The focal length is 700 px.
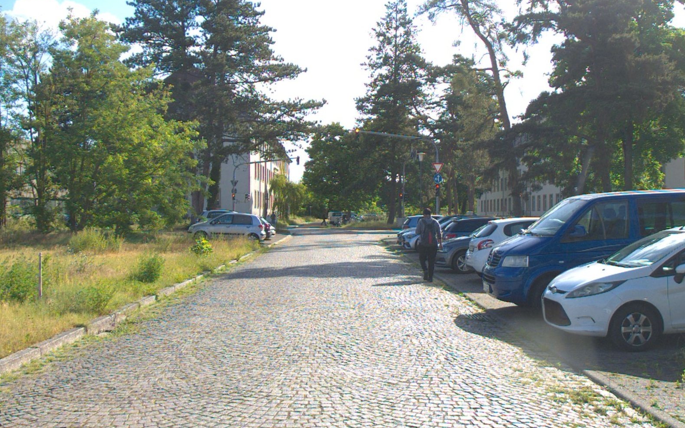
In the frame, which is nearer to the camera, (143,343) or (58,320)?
(143,343)

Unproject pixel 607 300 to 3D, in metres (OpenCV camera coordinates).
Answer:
(3.25, 1.01, 8.54)

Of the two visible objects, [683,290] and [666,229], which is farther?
[666,229]

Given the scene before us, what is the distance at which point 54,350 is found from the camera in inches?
332

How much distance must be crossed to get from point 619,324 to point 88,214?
28.7 meters

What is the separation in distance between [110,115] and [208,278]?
1919cm

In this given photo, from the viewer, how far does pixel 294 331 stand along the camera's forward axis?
929cm

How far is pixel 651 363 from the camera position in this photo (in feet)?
24.5

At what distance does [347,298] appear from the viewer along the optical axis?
13002 millimetres

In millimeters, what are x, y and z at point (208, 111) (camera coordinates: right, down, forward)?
(-9578, -6982, 50394)

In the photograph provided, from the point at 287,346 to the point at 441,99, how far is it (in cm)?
6701

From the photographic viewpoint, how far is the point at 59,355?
8298 mm

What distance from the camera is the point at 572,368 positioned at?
765cm

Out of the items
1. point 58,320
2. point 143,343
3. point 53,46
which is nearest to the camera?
point 143,343

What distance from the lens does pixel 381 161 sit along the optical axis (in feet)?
257

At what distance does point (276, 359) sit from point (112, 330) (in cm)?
390

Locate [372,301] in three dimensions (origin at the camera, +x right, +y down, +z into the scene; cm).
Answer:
(54, 149, 1252)

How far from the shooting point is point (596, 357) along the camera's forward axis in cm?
813

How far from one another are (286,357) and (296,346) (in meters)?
0.40

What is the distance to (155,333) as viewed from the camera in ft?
31.5

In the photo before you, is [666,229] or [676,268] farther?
[666,229]

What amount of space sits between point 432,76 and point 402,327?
6685cm

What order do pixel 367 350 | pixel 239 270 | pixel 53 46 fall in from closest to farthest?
pixel 367 350
pixel 239 270
pixel 53 46
